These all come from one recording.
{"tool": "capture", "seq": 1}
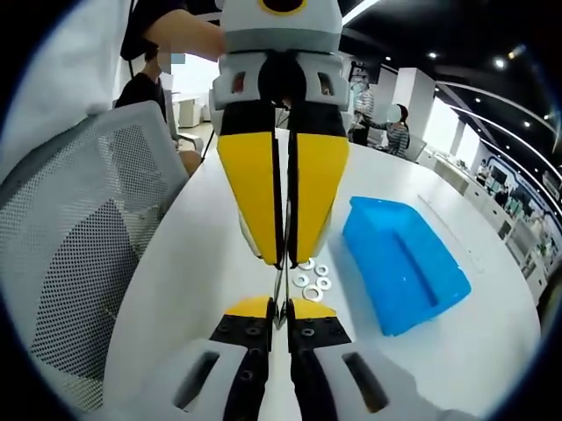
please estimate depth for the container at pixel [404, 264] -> around 20.6 cm
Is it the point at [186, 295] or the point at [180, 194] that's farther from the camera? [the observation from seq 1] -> the point at [180, 194]
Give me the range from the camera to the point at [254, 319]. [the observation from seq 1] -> around 7.6 cm
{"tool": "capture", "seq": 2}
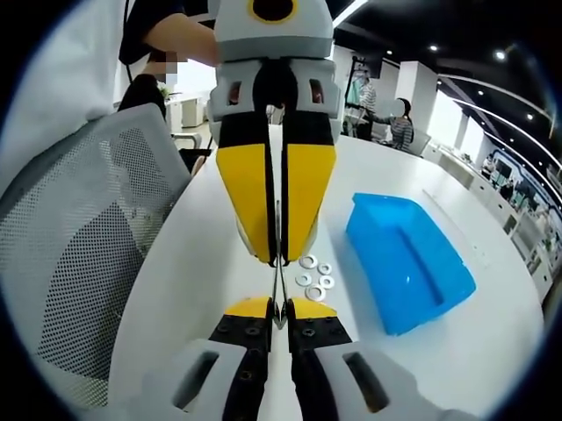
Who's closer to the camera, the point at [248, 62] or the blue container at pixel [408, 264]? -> the point at [248, 62]
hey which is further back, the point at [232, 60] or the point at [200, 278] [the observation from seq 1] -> the point at [200, 278]
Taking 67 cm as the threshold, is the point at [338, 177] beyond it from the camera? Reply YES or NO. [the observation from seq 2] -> NO
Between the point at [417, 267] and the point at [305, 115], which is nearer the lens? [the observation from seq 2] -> the point at [305, 115]
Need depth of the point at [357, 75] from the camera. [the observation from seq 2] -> around 146.3 cm
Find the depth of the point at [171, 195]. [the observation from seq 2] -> around 26.9 cm
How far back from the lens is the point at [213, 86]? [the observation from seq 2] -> around 341.7 cm
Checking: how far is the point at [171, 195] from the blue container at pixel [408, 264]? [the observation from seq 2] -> around 37.1 cm
